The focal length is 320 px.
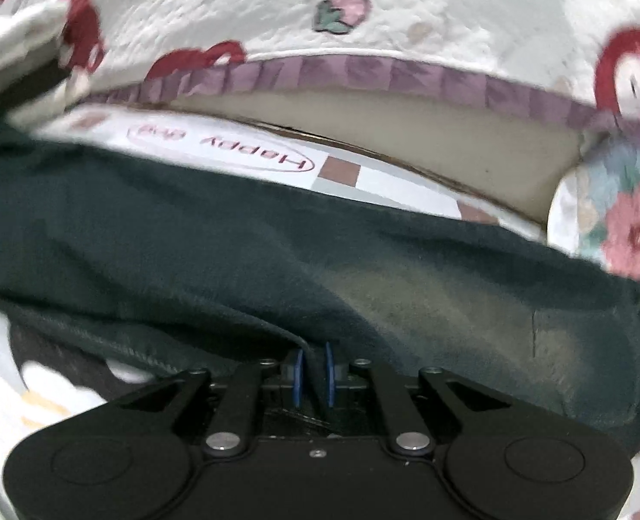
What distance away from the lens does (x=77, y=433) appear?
0.157 ft

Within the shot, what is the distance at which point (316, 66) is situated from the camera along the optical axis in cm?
37.7

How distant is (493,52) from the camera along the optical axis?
30.3 centimetres

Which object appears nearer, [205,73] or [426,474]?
[426,474]

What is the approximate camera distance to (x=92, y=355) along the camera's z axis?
146mm

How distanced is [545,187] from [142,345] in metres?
0.523

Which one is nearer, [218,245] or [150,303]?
[150,303]

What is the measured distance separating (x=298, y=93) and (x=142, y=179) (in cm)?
27.1

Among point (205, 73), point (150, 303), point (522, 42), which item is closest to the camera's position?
point (150, 303)

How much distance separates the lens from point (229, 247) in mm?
184

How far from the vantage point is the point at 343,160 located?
0.434 m

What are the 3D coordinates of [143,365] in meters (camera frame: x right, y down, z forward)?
(-0.090, 0.053, 0.142)

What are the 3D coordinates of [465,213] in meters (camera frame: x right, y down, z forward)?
(0.200, -0.065, 0.413)

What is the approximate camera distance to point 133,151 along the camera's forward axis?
35.7 cm

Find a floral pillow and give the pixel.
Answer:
(622, 219)

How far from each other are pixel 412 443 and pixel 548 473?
0.029m

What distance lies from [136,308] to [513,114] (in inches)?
17.59

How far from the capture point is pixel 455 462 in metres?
0.048
